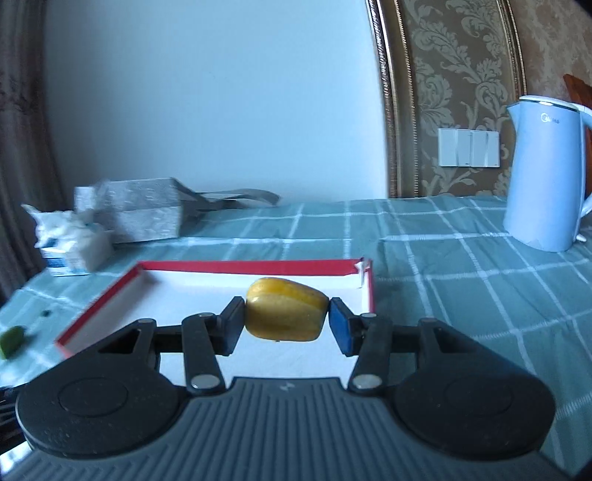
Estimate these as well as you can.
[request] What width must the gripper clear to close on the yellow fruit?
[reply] Around 39 mm across.
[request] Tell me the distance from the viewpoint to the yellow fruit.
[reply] Roughly 127 mm.
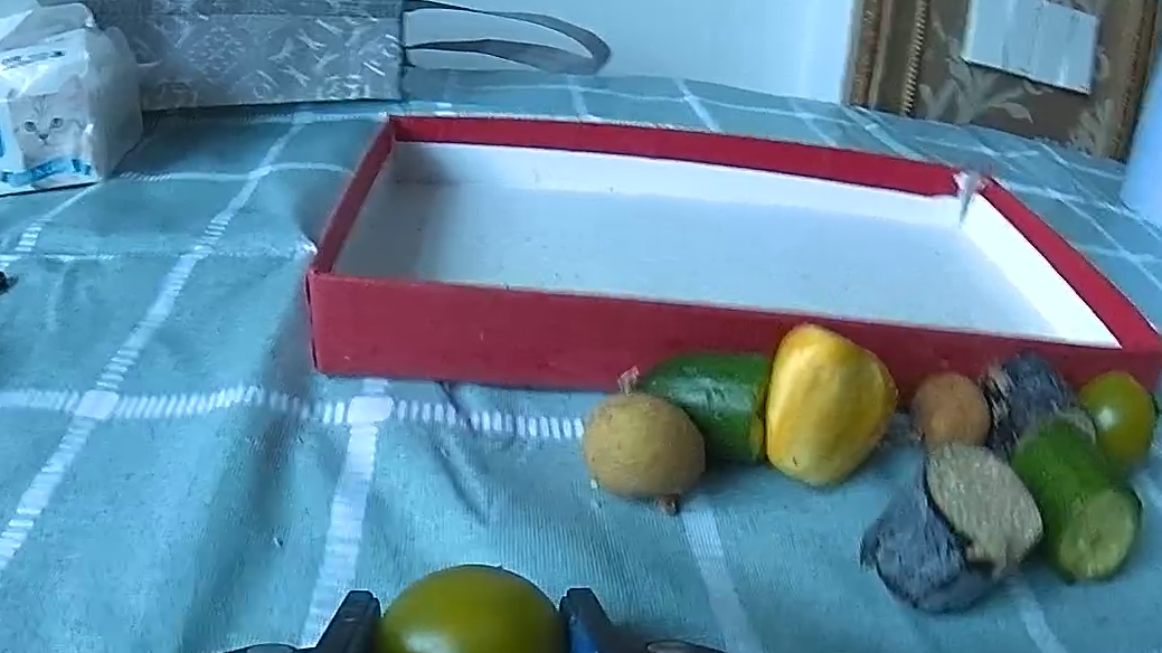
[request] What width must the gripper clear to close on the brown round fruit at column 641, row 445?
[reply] Around 34 mm across.
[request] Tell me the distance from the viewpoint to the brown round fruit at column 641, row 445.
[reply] Roughly 203 mm.
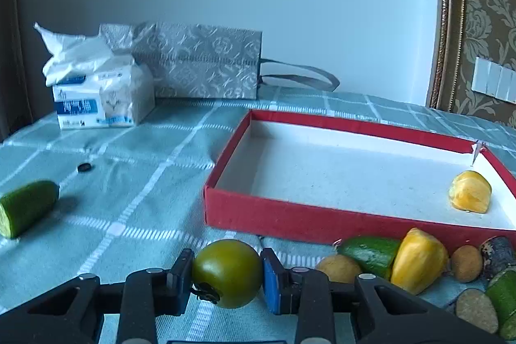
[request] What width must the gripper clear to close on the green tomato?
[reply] Around 32 mm across.
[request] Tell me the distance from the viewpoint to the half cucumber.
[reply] Roughly 208 mm.
